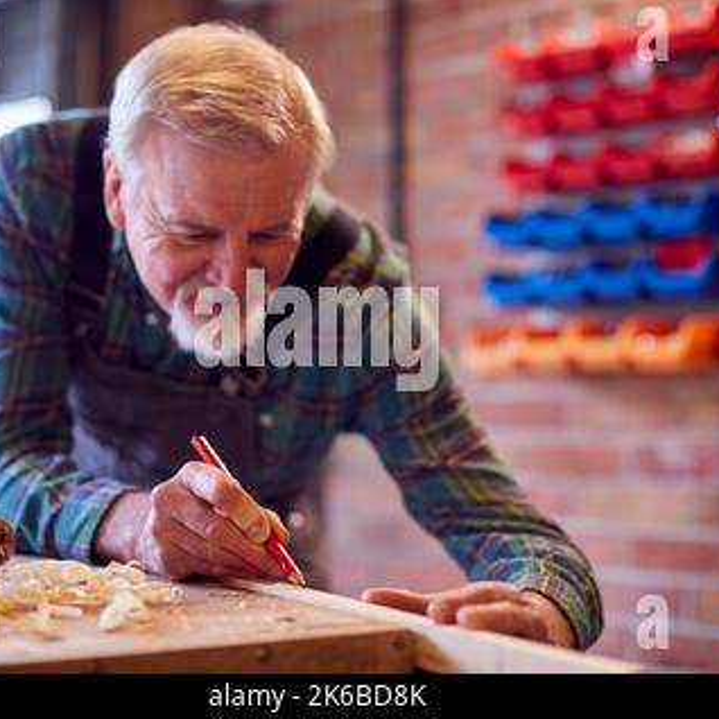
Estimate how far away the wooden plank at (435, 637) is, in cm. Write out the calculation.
Edge pixels: (236, 581), (641, 671)
Actual span ≈ 27.2 cm
Span in pixels = √((641 - 236)² + (671 - 581)²) = 415 px
Focal length ≈ 1340 px
Depth = focal length · actual span / span in pixels = 1340 · 27.2 / 415 = 87.8 cm
